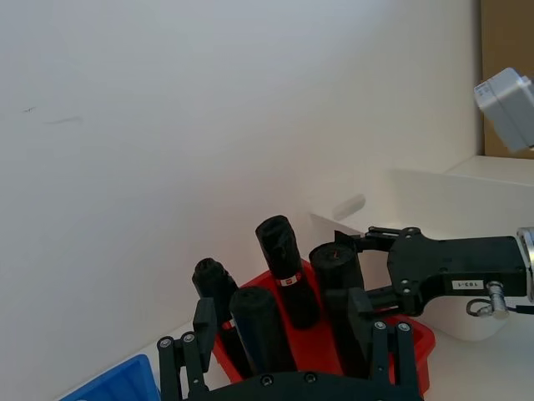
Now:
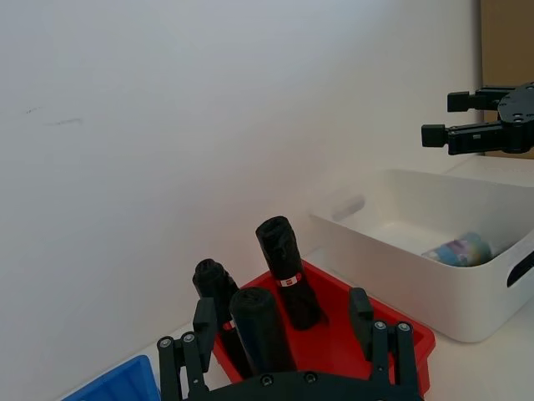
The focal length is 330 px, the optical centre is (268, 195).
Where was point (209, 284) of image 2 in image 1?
[209, 283]
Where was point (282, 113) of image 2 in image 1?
[282, 111]
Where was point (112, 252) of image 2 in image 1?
[111, 251]
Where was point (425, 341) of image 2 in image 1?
[425, 340]
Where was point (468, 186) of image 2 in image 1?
[469, 185]
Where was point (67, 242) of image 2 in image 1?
[66, 241]
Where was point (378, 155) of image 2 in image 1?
[378, 154]
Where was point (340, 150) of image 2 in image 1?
[341, 149]
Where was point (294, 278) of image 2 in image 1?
[294, 278]
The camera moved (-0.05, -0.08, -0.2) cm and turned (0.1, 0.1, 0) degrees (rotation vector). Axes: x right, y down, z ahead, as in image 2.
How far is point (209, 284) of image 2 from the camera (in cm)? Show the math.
Match in image 1: (209, 283)
Lens distortion: small
Without the rotation = (209, 283) rotated by (-0.1, -0.1, 0) degrees = (208, 284)
Parallax in x = 208 - 209 = -1 px, too small to triangulate
Depth ≈ 35.3 cm
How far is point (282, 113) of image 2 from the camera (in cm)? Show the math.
Match in image 1: (282, 111)
Lens distortion: small
Without the rotation = (282, 111) rotated by (-0.1, -0.1, 0) degrees = (281, 112)
Parallax in x = 281 - 282 = -1 px, too small to triangulate
Depth ≈ 55.7 cm
